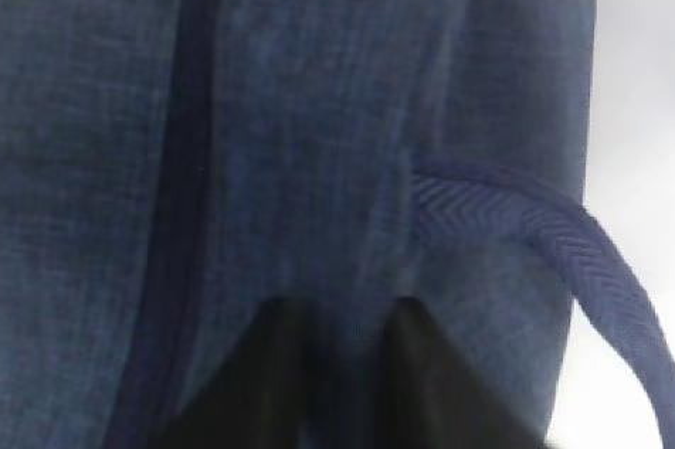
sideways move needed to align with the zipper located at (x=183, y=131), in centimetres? Left by 2.7 cm
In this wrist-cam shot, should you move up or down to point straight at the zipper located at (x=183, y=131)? Up
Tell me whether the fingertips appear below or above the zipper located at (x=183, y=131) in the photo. Below
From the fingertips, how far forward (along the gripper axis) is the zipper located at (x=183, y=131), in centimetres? About 0.8 cm
